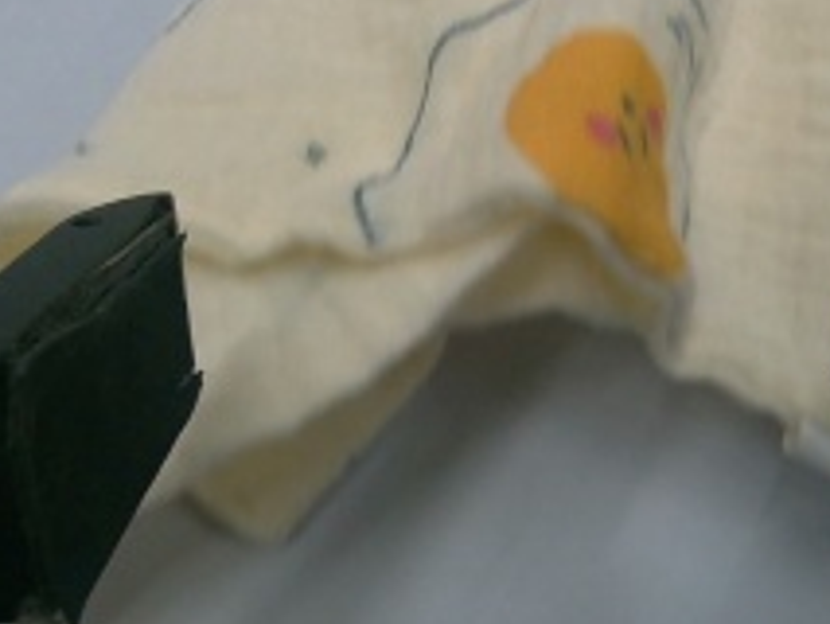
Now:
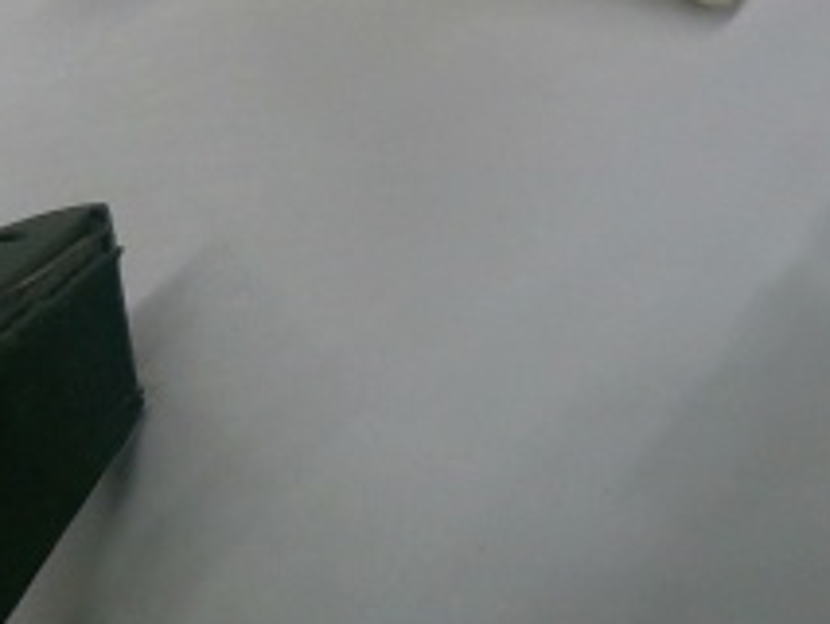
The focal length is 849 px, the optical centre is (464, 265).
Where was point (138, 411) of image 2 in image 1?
on the gripper
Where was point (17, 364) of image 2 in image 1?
on the gripper
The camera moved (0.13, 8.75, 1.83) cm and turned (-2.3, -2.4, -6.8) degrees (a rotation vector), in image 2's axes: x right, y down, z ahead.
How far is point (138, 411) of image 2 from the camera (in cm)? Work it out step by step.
Same point in image 1: it moves with the camera, so can't triangulate
Depth by eye ≈ 9.5 cm
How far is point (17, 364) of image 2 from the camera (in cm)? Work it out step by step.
Same point in image 1: it moves with the camera, so can't triangulate
Depth by eye ≈ 6.7 cm
